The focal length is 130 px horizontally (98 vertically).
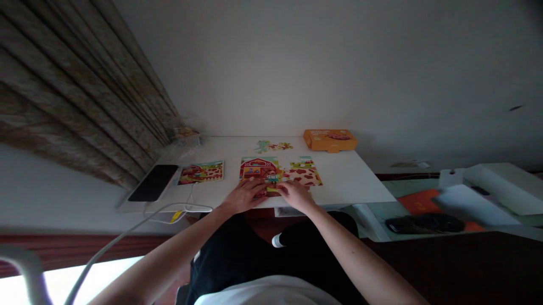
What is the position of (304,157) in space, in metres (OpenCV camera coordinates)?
(0.159, 0.026, 0.602)

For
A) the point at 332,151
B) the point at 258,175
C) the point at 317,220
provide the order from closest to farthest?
the point at 317,220
the point at 258,175
the point at 332,151

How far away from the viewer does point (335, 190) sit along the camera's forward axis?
1.560 ft

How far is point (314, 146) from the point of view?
0.616 m

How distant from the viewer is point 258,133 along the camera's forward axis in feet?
2.235

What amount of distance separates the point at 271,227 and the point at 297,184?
82.6 cm

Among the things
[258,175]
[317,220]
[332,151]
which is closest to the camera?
[317,220]

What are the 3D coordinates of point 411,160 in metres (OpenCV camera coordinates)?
(1.164, 0.085, 1.078)

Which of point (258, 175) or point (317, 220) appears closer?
point (317, 220)

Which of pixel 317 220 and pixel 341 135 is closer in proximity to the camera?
pixel 317 220

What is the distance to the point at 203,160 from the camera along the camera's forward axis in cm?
56.0

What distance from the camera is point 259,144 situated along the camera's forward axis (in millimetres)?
660

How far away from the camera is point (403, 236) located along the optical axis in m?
0.562

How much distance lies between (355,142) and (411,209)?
545 millimetres

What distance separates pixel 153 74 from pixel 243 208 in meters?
0.625

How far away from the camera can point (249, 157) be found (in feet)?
1.920

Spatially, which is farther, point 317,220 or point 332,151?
point 332,151

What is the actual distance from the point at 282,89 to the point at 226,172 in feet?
1.972

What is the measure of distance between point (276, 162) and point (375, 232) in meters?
0.657

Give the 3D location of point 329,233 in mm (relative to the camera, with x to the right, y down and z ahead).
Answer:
(143, 257, 317)

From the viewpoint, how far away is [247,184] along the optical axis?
438 millimetres

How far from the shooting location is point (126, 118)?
1.282 feet

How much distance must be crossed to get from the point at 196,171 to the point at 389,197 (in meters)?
0.726
